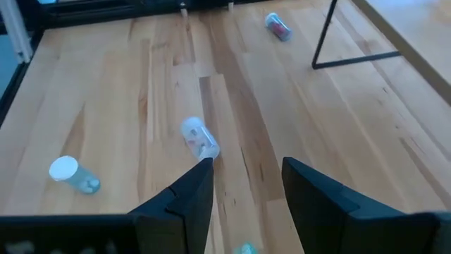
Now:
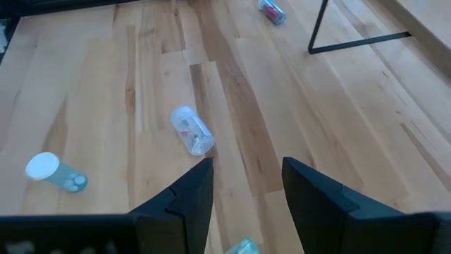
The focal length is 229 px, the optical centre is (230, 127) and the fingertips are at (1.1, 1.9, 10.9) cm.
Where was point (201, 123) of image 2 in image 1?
[208, 133]
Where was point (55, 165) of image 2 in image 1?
[74, 168]
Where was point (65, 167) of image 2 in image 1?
[82, 170]
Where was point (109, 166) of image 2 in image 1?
[122, 170]
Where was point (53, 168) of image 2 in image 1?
[73, 171]
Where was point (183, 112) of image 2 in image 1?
[192, 122]
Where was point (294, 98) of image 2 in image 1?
[297, 111]
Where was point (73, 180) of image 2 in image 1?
[88, 183]
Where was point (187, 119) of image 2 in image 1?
[195, 129]
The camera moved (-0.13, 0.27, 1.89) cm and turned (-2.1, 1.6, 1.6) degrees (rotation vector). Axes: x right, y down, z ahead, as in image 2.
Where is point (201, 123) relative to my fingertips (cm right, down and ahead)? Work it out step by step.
Same point in image 1: (208, 133)
Lens distortion: small
Corrected for the turn = (208, 133) rotated by (2.1, -1.6, -1.6) degrees = (202, 125)
Disparity in y = 125 − 123 = 2 px, too small to triangulate
Depth ≈ 29.5 cm
Right of the camera = (x − centre x) × depth / focal length = (201 − 230) × 29.5 / 229 = -3.7 cm
Down from the camera = (y − centre y) × depth / focal length = (123 − 127) × 29.5 / 229 = -0.5 cm
Offset = (right, down, depth) − fingertips = (-3.7, -0.5, 29.5) − (1.1, 1.9, 10.9) = (-4.8, -2.4, 18.6) cm
Is that point where the fingertips would close? no
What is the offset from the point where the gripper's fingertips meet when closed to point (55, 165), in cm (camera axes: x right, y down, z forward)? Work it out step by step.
Same point in image 1: (74, 168)
Lens distortion: small
Corrected for the turn = (74, 168) rotated by (2.1, -1.6, -1.6) degrees = (67, 165)
Disparity in x = 67 − 55 = 12 px
Pixels from centre = 67 − 230 = -163 px
Depth = (focal length × move right − pixels from centre × move ahead) / disparity = (229 × (-0.13) − (-163) × 1.89) / 12 = (-29.77 − (-308.07)) / 12 = 278.3 / 12 = 23.2 cm
Right of the camera ≈ -18.0 cm
Down from the camera ≈ 3.9 cm
Offset = (right, down, depth) − fingertips = (-18.0, 3.9, 23.2) − (1.1, 1.9, 10.9) = (-19.1, 2.0, 12.3) cm
Is that point where the fingertips would close? no
